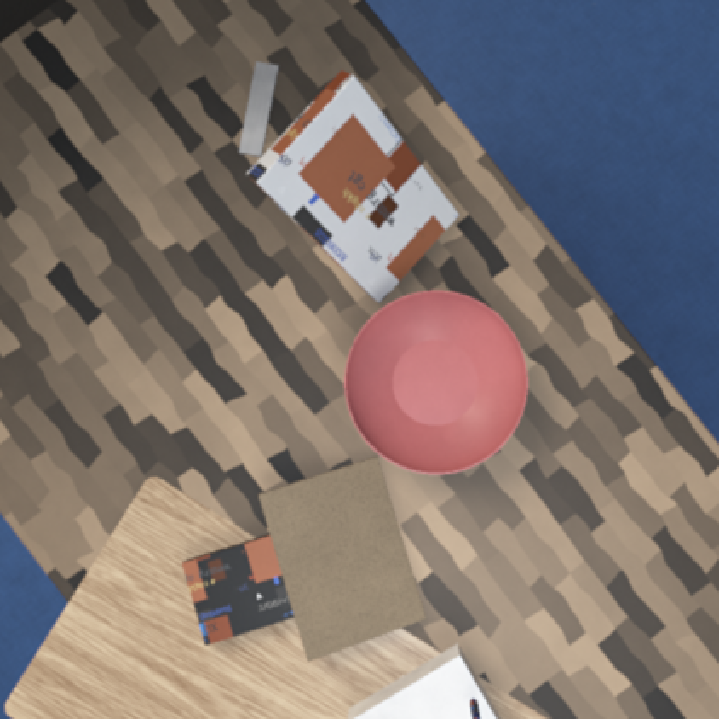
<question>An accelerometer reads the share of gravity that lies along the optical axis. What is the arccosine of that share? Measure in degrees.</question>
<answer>around 5 degrees</answer>
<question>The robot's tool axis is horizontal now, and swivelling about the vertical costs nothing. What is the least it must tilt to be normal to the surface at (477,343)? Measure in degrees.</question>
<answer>around 56 degrees</answer>
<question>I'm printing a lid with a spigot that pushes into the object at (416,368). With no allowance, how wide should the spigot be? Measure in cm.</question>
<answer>around 16.7cm</answer>
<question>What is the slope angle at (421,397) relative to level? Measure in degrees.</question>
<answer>around 0 degrees</answer>
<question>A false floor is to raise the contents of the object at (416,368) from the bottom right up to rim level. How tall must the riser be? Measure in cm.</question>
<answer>around 4.1cm</answer>
